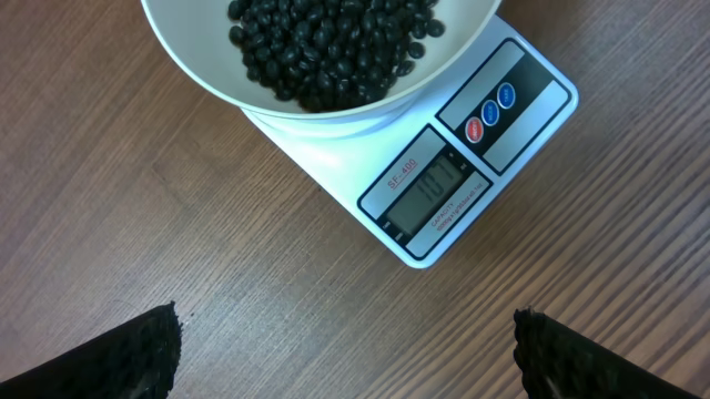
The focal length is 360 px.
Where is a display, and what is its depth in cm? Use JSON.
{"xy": [427, 193], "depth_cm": 22.3}
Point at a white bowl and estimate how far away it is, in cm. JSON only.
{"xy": [191, 23], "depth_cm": 18.5}
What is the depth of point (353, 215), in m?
0.247
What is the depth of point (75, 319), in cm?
26.4
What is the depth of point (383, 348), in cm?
24.0
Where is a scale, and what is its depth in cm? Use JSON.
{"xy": [415, 175], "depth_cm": 22.3}
